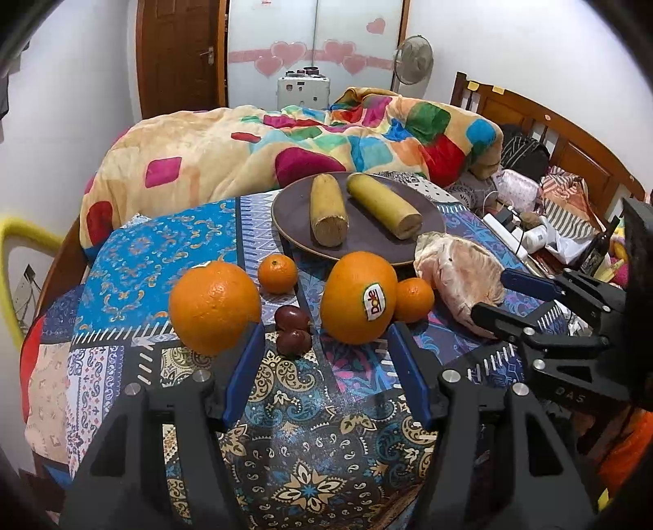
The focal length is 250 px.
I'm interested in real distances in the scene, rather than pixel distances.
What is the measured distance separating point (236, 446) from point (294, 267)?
14.2 centimetres

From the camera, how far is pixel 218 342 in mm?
137

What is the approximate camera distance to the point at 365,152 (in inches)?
23.28

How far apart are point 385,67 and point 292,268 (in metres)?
2.340

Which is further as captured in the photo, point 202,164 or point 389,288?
point 202,164

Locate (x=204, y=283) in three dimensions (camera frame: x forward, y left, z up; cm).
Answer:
(14.2, 7.6, -1.3)

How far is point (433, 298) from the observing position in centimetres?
17.6

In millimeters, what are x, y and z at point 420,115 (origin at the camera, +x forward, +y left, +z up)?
(657, -297, 467)

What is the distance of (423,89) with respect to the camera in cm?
155.8

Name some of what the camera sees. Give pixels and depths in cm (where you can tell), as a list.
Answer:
- brown plate (294,222): 26.3 cm
- wooden headboard (543,122)
- colourful blanket (286,151): 46.2 cm

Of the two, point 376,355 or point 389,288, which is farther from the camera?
point 376,355

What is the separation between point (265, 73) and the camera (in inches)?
59.19

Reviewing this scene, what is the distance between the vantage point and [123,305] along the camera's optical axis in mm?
179

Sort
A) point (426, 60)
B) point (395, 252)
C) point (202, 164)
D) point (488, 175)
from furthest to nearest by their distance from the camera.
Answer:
point (426, 60) → point (488, 175) → point (202, 164) → point (395, 252)

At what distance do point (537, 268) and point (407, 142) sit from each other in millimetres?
539

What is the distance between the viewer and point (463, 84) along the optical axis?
1.163m

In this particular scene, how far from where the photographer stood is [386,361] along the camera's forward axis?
6.45 inches

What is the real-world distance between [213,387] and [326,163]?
0.484 m
